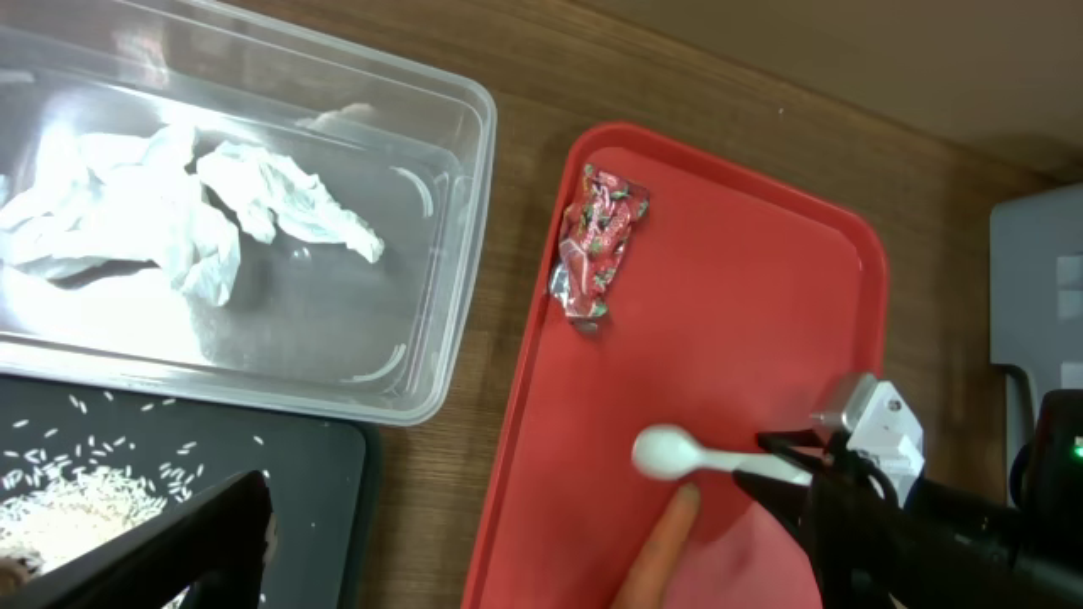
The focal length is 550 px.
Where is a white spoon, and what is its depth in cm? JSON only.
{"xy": [670, 455], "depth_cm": 38.7}
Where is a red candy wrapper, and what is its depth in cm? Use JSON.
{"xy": [611, 202], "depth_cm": 40.3}
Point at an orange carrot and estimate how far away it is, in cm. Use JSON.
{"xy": [667, 547], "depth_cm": 36.9}
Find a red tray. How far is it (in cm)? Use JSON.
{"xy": [747, 298], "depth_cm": 44.3}
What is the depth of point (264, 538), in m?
0.095
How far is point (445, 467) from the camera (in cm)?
35.8
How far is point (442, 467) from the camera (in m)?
0.357
